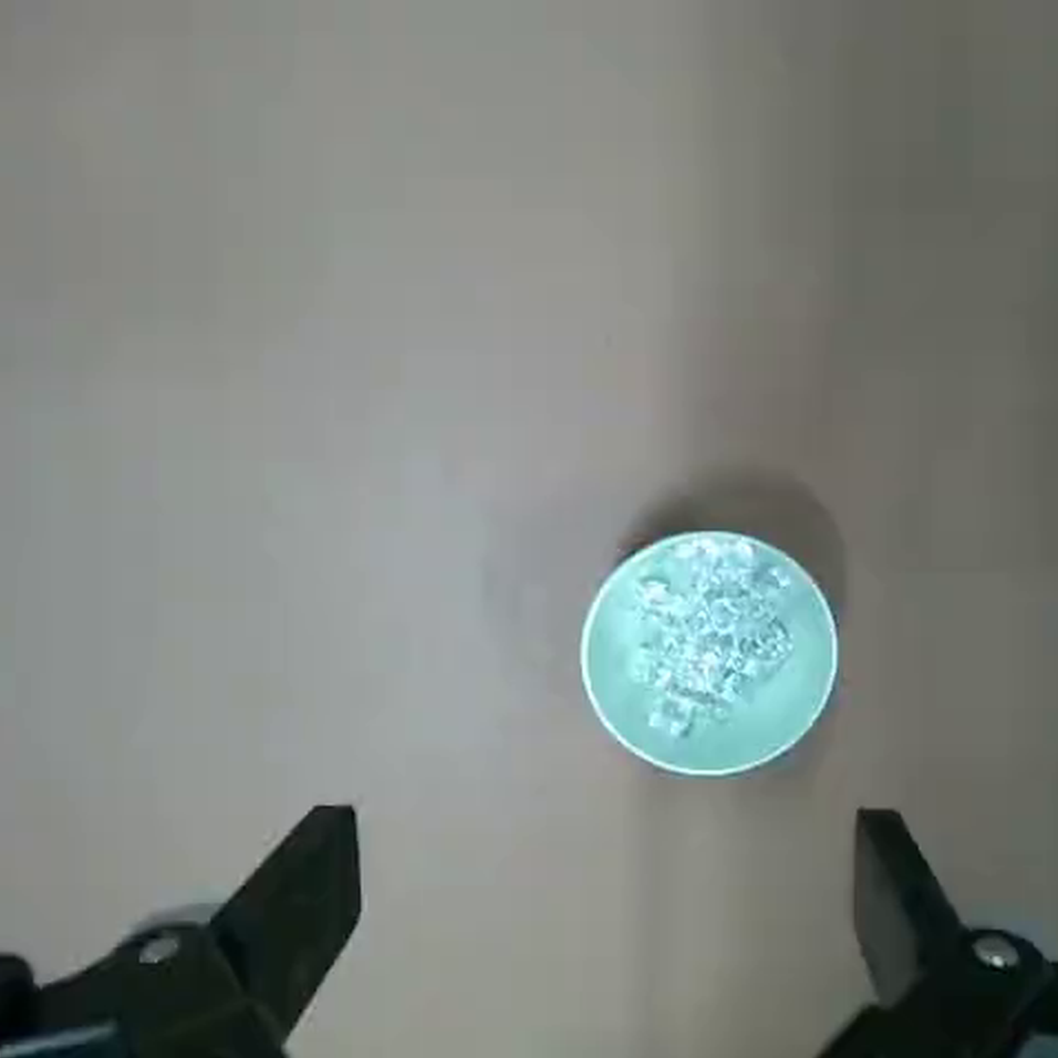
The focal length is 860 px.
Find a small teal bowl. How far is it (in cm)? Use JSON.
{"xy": [789, 702], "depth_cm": 47.8}
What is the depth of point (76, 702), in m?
0.508
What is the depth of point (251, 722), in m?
0.511
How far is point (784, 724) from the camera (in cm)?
47.3
